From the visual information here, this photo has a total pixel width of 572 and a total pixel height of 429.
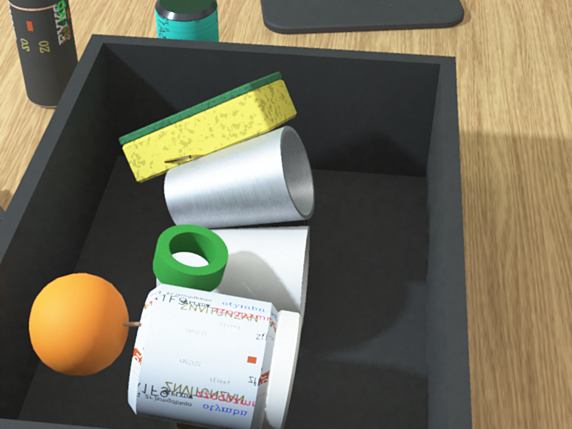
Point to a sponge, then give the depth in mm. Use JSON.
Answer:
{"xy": [209, 126], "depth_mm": 705}

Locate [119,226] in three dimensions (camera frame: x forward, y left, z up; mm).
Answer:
(809, 137, -10)

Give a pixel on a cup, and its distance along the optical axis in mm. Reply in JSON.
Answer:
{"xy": [244, 184], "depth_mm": 672}

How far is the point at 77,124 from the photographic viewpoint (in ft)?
2.46

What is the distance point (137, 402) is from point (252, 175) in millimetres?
177

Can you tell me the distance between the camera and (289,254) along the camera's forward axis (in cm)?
67.7

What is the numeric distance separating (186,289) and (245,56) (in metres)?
0.26

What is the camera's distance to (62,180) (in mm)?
722

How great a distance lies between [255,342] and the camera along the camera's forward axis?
0.57m

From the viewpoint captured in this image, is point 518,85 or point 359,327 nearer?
point 359,327

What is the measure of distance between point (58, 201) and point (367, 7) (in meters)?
0.49

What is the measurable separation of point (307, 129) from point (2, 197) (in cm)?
26.8

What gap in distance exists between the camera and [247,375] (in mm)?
570

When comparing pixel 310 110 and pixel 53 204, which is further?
pixel 310 110

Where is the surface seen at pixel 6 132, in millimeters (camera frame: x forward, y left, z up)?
(909, 260, 76)

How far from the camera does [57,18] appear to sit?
2.884ft

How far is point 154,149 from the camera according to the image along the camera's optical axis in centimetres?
72.2

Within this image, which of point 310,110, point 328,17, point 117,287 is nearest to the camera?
point 117,287

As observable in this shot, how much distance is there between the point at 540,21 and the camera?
1.07m
